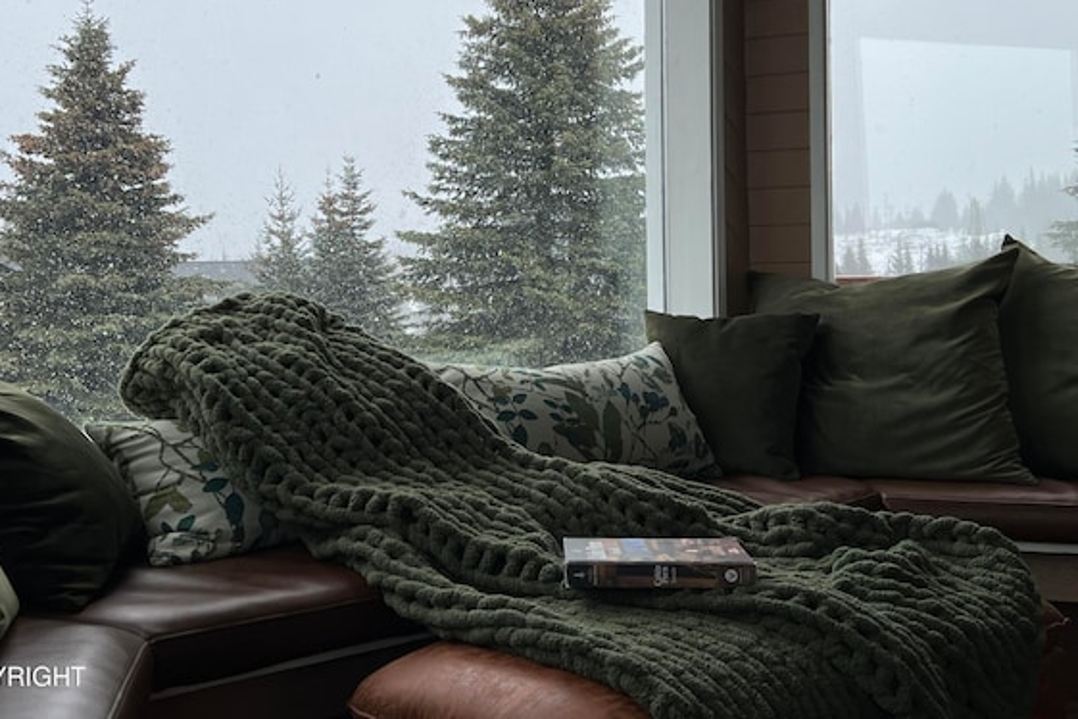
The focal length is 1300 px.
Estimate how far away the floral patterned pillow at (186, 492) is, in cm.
238.3
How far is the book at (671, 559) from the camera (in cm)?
198.2
